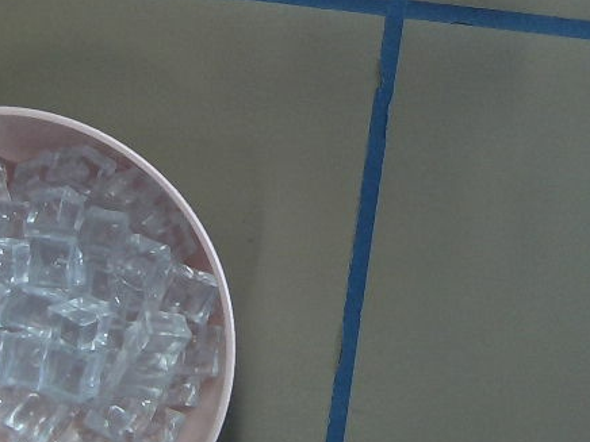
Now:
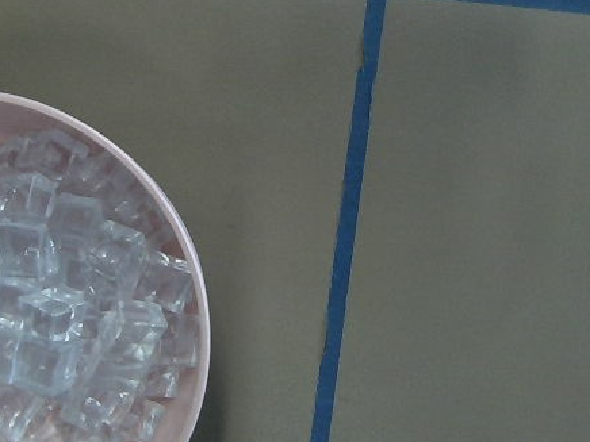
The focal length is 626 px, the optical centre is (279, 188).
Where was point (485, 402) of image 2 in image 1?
[495, 415]
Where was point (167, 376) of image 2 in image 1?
[187, 385]
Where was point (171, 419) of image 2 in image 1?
[192, 428]
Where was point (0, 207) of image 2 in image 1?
[31, 219]
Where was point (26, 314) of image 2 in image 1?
[54, 323]
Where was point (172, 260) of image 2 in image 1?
[196, 272]
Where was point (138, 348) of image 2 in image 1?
[162, 357]
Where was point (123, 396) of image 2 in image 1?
[145, 404]
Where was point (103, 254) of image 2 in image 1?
[129, 266]
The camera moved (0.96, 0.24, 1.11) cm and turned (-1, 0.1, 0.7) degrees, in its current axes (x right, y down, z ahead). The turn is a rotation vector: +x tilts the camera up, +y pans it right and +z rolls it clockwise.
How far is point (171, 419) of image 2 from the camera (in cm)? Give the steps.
Match in image 1: (192, 428)
Lens distortion: small
With the camera's turn undone = (192, 428) rotated by (1, -0.1, -0.7) degrees = (194, 417)
Disparity in x = 194 - 171 = 23 px
Pixels from centre = 194 - 279 = -85 px
Depth = (focal length * move right - pixels from centre * move ahead) / disparity = (626 * 0.96 - (-85) * 1.11) / 23 = (600.96 - (-94.35)) / 23 = 695.31 / 23 = 30.2 cm
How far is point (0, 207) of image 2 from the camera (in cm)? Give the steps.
Match in image 1: (31, 219)
Lens distortion: small
With the camera's turn undone = (31, 219) rotated by (1, -0.1, -0.7) degrees = (30, 211)
Disparity in x = 30 - 0 = 30 px
Pixels from centre = 30 - 279 = -249 px
Depth = (focal length * move right - pixels from centre * move ahead) / disparity = (626 * 0.96 - (-249) * 1.11) / 30 = (600.96 - (-276.39)) / 30 = 877.35 / 30 = 29.2 cm
